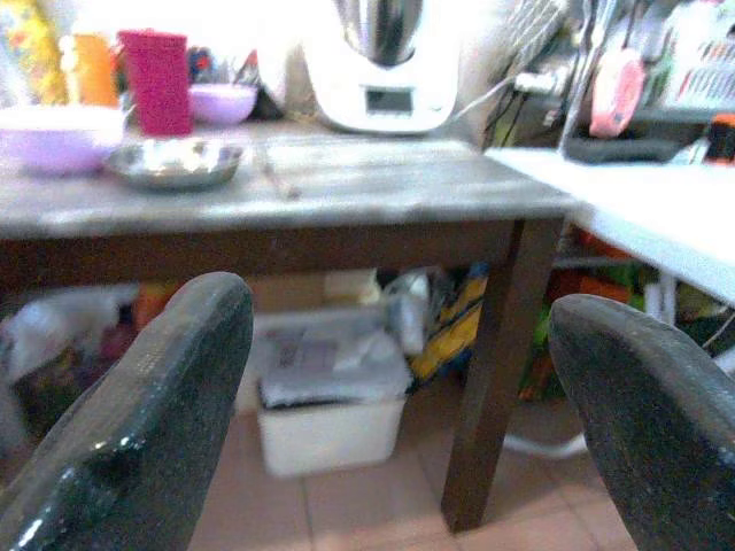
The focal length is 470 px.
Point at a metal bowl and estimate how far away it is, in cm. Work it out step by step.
Location: (175, 161)
Edges: (107, 164), (238, 164)
Apparent size = 238 - 107 = 131 px
True size ≈ 14.0 cm
Depth = focal length · true size / apparent size = 470 · 14.0 / 131 = 50.2 cm
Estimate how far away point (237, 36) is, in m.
0.95
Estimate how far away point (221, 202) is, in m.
0.48
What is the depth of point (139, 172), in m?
0.49
